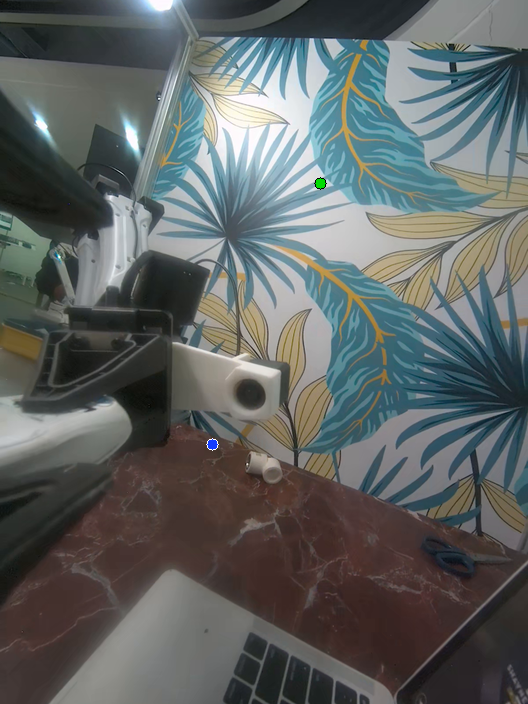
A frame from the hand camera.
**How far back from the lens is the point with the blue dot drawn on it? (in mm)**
638mm

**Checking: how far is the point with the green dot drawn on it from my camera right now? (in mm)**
662mm

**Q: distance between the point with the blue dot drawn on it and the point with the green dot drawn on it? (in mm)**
621mm

